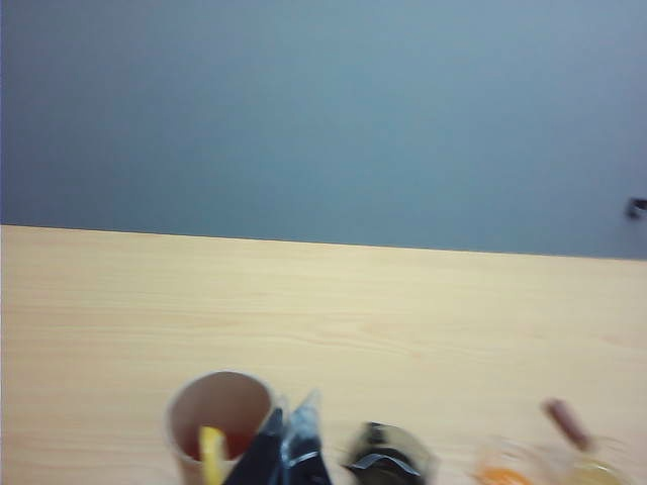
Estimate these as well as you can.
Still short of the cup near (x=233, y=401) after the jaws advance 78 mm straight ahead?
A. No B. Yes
B
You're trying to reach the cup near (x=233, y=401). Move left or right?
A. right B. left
B
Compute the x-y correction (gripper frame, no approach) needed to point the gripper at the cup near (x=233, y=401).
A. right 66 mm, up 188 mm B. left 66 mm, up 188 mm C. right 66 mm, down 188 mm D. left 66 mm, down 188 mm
D
